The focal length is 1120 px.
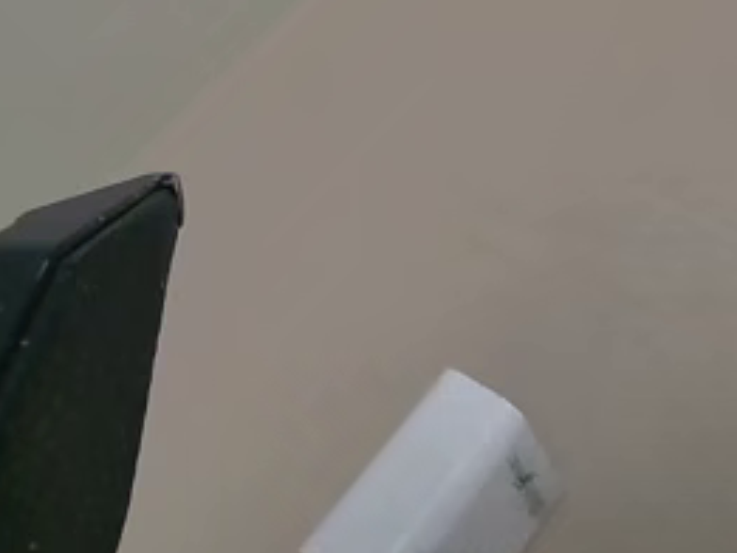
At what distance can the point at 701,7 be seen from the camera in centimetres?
30.0

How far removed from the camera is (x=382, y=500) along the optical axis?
20.5 cm

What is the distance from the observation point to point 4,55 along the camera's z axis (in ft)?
1.371

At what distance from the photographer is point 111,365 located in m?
0.086

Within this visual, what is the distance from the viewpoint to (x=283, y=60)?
0.355 meters

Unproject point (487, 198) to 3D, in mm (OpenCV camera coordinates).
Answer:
(31, -20, 290)

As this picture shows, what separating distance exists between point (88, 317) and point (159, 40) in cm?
32.0

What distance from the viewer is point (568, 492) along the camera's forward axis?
0.233m

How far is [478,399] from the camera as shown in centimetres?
20.7

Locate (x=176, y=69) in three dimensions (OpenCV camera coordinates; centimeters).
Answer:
(-6.4, -7.0, 37.3)

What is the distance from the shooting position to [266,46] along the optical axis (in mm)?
363

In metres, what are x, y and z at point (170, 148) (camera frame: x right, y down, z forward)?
(-0.061, -0.040, 0.349)

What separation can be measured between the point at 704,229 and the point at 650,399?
0.152 feet

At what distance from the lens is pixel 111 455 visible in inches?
3.40
